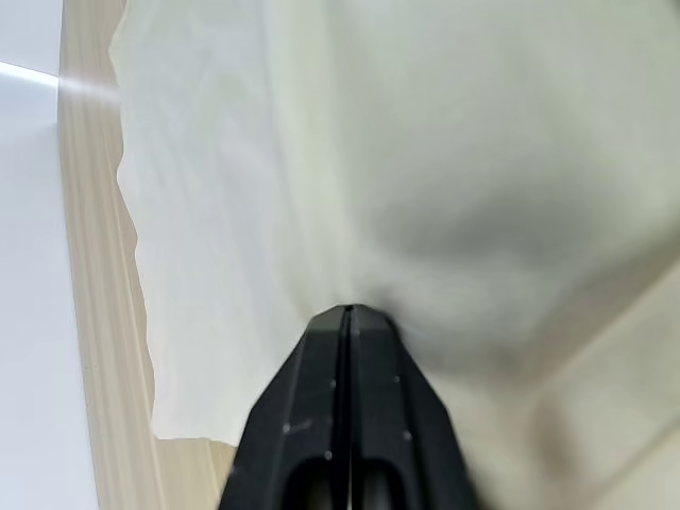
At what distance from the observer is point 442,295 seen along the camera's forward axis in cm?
7.6

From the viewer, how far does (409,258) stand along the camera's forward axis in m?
0.08

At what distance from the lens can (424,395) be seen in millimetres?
61

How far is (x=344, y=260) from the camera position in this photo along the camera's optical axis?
0.306 ft

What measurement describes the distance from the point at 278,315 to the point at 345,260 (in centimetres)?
4.2

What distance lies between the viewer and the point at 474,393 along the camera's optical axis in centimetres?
7.6

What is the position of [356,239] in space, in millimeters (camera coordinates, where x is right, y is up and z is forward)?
(3, 10, 89)

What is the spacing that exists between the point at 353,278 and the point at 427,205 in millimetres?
29

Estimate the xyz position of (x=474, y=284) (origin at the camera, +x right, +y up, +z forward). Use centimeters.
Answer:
(2.9, -0.2, 7.2)

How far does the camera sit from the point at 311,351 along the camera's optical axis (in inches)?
2.72

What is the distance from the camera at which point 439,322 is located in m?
0.08

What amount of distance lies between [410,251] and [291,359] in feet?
0.13

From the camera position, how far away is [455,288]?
0.07 m

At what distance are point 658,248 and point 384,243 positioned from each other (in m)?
0.05

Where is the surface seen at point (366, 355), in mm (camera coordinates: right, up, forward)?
(4, -16, 66)

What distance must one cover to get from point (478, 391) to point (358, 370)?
0.104ft

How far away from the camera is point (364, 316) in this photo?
0.08m
